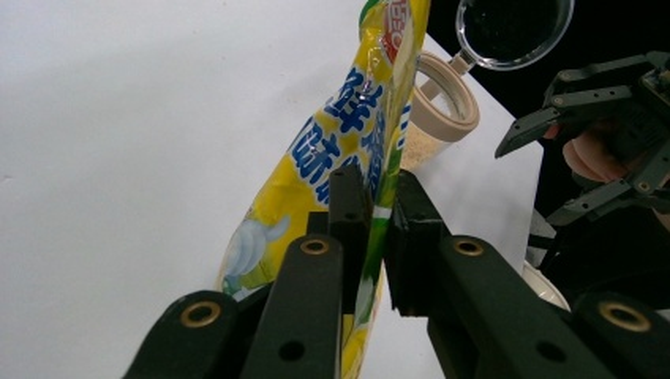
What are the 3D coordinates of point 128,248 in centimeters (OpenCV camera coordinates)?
(-11.3, 3.2, 18.7)

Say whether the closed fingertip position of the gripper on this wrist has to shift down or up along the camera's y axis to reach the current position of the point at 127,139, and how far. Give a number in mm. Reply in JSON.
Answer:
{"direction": "up", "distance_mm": 34}

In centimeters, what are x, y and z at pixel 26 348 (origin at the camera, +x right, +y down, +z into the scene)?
(-13.5, 6.9, 14.9)

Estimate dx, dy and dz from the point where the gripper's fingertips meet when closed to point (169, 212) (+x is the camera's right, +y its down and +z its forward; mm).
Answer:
(-110, 12, 96)

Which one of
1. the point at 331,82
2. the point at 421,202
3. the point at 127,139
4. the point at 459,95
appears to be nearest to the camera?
the point at 421,202

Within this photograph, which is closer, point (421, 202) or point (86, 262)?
point (421, 202)

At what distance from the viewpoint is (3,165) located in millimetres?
176

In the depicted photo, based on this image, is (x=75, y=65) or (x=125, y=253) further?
(x=75, y=65)

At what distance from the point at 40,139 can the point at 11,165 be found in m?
0.020

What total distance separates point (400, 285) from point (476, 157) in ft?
1.251

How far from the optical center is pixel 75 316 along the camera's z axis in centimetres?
16.2

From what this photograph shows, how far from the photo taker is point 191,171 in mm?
228

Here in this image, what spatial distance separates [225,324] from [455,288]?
0.042 meters

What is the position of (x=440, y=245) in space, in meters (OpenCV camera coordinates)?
(0.023, 0.012, 0.075)

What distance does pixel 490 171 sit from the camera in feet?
1.388

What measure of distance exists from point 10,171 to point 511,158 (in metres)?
0.503

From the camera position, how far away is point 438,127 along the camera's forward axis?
245 millimetres

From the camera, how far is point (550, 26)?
10.19 inches

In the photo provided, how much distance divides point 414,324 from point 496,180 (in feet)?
0.788

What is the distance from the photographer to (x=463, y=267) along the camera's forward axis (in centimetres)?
6.7

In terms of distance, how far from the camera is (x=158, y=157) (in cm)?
22.1

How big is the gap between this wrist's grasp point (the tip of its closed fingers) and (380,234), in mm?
30

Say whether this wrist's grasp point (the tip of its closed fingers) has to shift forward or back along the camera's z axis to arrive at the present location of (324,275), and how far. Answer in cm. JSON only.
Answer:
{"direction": "back", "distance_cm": 4.6}

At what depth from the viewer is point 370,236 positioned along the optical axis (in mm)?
83

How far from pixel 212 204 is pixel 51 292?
92 millimetres

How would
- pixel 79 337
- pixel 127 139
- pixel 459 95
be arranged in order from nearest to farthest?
pixel 79 337 → pixel 127 139 → pixel 459 95

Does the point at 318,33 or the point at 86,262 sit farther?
the point at 318,33
